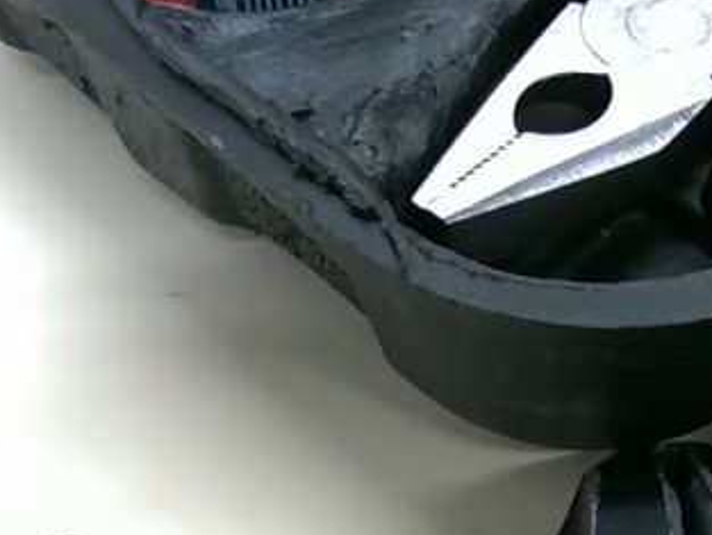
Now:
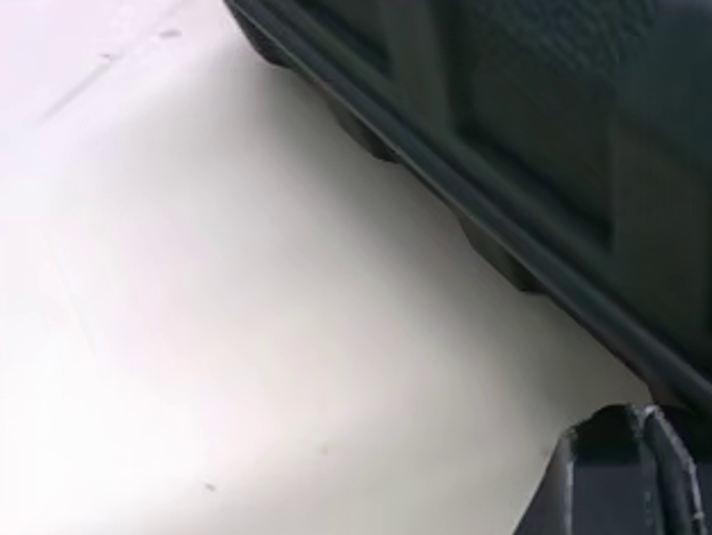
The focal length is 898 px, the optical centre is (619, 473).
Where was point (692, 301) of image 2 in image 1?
moved
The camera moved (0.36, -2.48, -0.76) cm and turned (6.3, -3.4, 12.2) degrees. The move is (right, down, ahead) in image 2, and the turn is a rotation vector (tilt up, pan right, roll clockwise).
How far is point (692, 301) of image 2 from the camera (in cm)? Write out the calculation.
Match in image 1: it moved, so can't triangulate
Estimated depth: about 8.4 cm
